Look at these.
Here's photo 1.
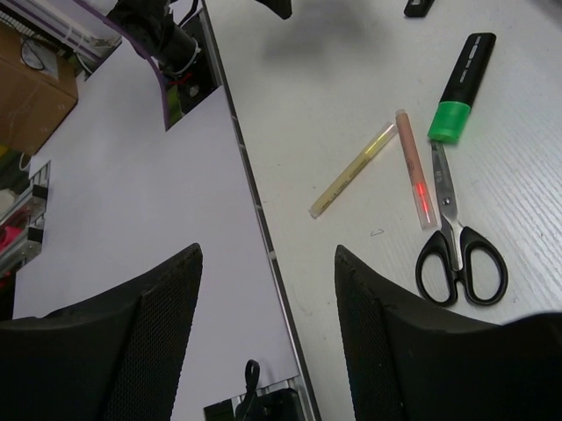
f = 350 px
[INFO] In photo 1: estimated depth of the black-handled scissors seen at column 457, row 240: 10.8 inches
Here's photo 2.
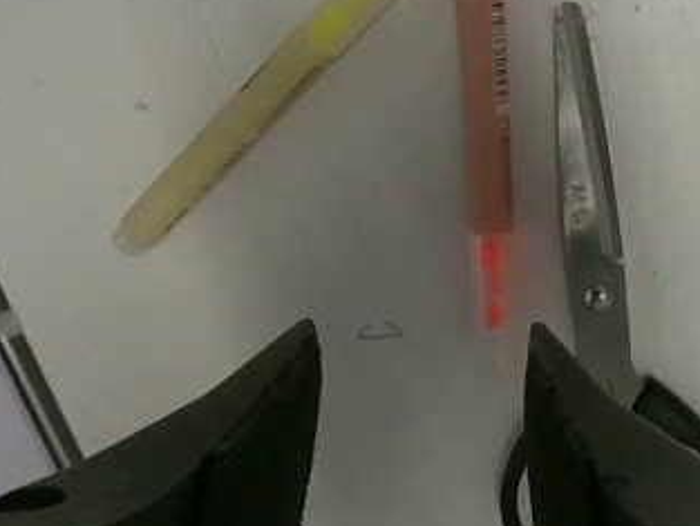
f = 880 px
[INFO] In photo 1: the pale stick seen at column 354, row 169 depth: 13.4 inches
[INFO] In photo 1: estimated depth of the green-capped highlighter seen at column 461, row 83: 11.7 inches
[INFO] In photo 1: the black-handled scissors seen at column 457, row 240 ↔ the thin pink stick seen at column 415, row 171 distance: 2.8 inches
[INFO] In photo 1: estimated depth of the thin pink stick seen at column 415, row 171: 12.1 inches
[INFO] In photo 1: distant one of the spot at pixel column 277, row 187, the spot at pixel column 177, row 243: the spot at pixel column 177, row 243
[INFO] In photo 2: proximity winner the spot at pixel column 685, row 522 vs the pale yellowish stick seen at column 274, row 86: the spot at pixel column 685, row 522
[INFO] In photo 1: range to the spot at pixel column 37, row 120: 31.2 inches
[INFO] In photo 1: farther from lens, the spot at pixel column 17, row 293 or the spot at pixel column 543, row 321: the spot at pixel column 17, row 293
